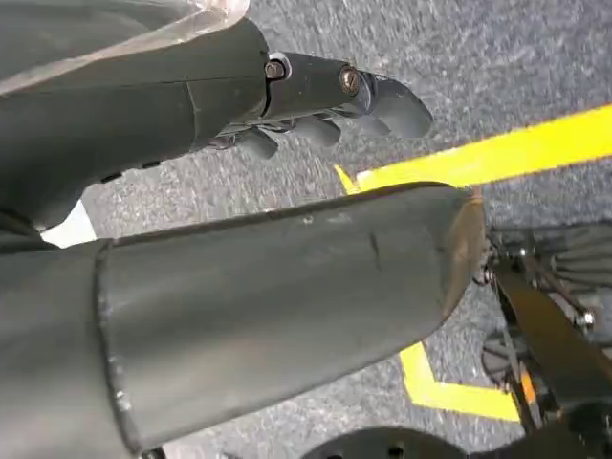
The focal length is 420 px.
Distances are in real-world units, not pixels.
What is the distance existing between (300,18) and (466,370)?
68.0 centimetres

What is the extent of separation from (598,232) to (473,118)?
0.220 m

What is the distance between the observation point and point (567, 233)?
1.754ft

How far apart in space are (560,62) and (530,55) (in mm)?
36

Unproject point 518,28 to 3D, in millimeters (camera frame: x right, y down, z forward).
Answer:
(263, -248, 502)

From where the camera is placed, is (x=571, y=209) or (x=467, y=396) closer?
(x=571, y=209)

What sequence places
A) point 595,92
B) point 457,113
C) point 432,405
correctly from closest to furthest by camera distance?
1. point 595,92
2. point 457,113
3. point 432,405

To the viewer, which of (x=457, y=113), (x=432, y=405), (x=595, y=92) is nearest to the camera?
(x=595, y=92)

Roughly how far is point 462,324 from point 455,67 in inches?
16.45

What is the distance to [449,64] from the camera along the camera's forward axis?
22.61 inches

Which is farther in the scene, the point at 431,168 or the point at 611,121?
the point at 431,168

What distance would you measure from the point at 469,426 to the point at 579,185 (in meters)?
0.476

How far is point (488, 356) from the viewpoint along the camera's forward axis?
0.680 m

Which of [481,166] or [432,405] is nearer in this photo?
[481,166]

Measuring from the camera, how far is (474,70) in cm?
55.4

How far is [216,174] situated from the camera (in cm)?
90.2

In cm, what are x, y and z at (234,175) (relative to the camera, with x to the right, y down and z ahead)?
(-14.7, -11.2, 87.2)

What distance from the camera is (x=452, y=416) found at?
755mm

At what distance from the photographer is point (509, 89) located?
1.748 ft

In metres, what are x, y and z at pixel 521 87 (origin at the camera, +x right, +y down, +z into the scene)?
(0.277, -0.182, 0.523)

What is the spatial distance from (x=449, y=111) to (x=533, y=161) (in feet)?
0.442

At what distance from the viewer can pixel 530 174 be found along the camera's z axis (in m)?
0.552

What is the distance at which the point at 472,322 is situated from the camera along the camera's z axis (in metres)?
0.695
